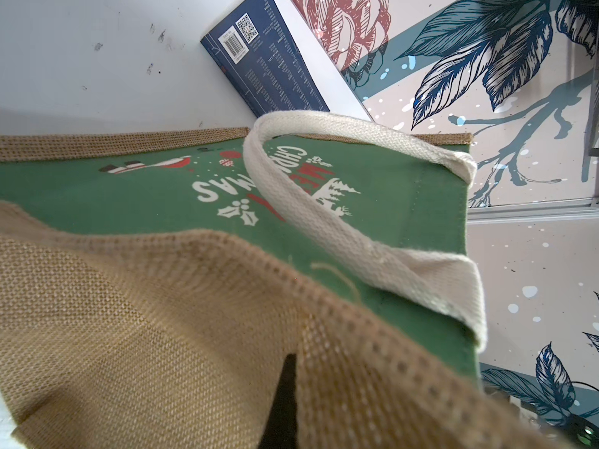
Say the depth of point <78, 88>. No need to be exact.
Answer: 8 in
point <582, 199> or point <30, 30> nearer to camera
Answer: point <30, 30>
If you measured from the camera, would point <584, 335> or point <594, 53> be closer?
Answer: point <594, 53>
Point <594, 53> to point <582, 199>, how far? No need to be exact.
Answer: 18 in
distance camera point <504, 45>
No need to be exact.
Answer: 17 in
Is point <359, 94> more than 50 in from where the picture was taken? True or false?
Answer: false
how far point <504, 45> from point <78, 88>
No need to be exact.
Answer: 24 in
